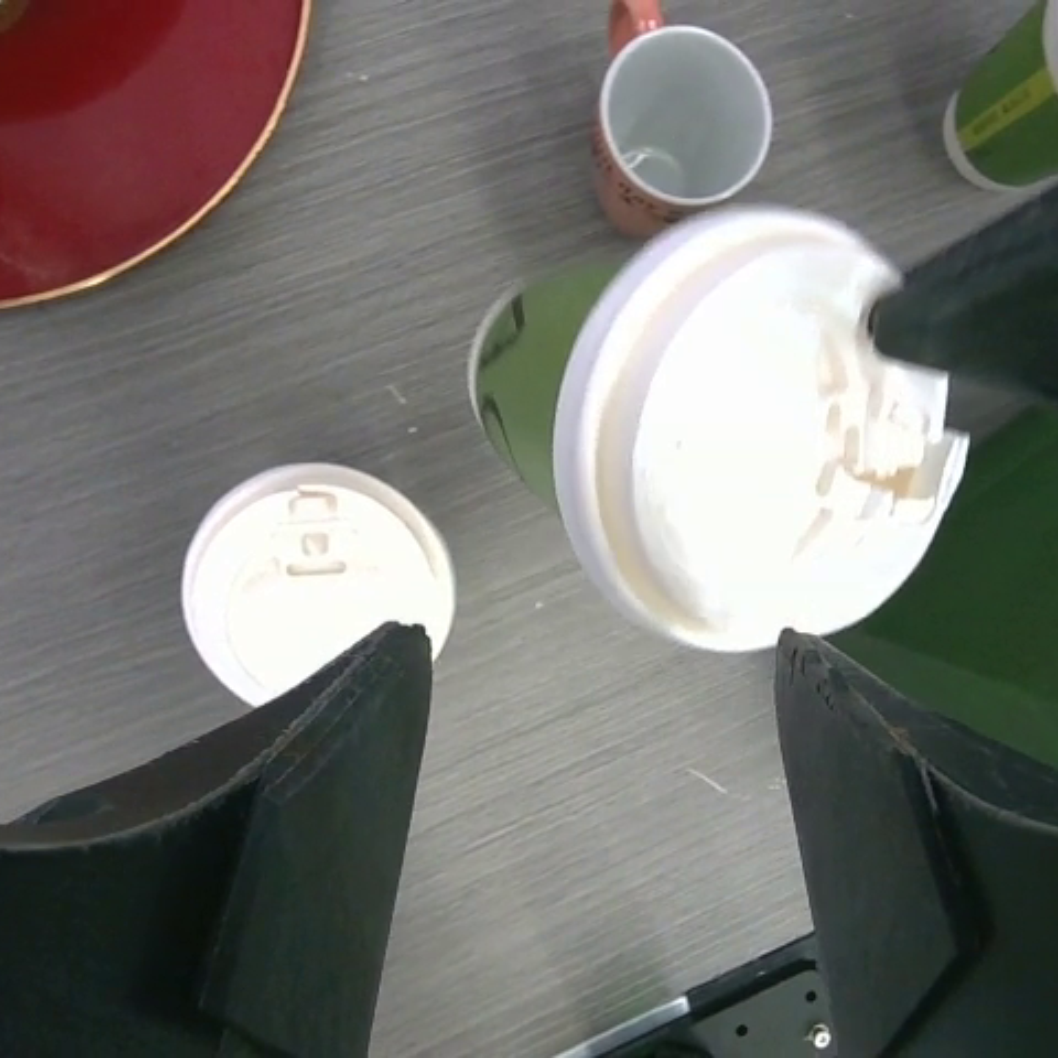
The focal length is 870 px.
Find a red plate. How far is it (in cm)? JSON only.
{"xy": [115, 115], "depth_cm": 37.2}
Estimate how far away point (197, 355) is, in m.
0.39
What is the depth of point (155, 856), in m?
0.06
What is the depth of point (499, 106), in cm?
40.4
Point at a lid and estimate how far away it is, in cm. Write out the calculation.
Pixel: (311, 556)
Opposite edges: (183, 610), (440, 538)
Apparent size = √((440 − 183)² + (610 − 538)²) = 267 px
Real size ≈ 8.7 cm
Depth = focal length × real size / apparent size = 870 × 8.7 / 267 = 28.3 cm
